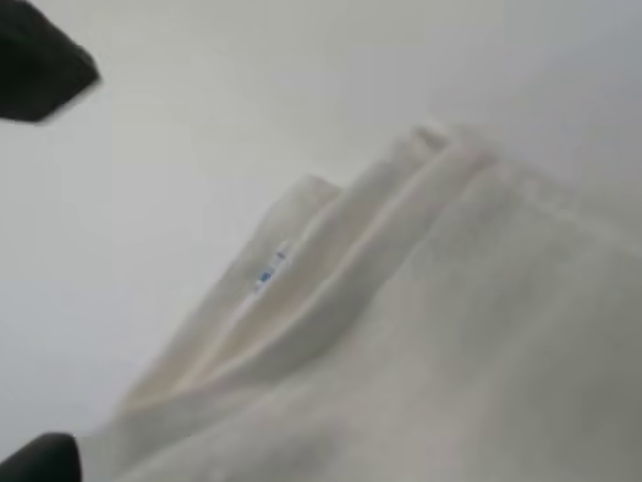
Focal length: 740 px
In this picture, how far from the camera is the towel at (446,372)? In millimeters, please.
250
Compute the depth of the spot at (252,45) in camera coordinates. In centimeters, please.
32.8
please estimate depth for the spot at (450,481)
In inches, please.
9.4
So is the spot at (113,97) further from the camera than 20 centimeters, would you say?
yes
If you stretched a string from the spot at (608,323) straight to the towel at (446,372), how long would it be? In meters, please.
0.054
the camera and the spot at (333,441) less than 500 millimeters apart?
yes
